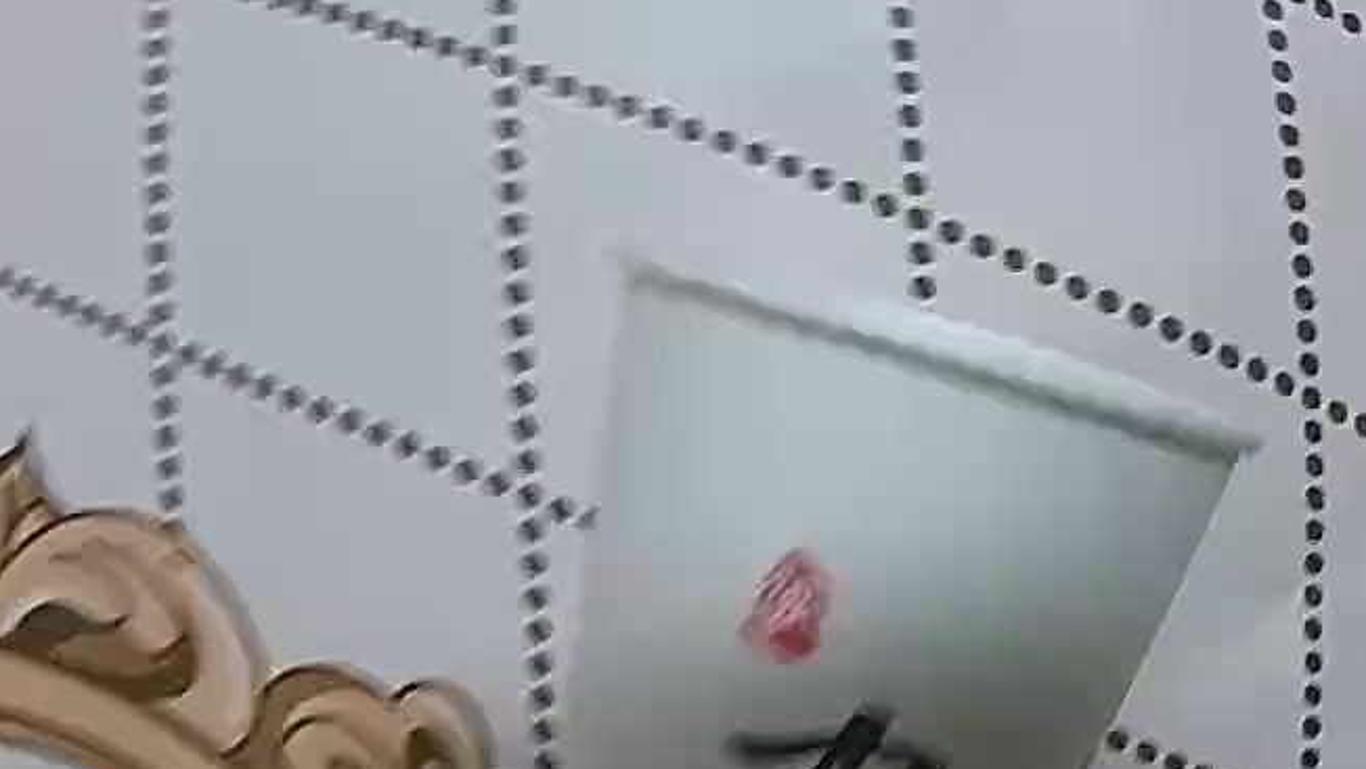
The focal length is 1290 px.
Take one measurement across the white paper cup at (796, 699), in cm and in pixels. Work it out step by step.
True size ≈ 5.7 cm
Opposite edges: (573, 665), (1095, 746)
Apparent size = √((1095 - 573)² + (746 - 665)²) = 528 px
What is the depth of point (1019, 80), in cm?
17.4
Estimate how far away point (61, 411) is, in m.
0.200
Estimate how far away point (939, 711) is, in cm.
12.2
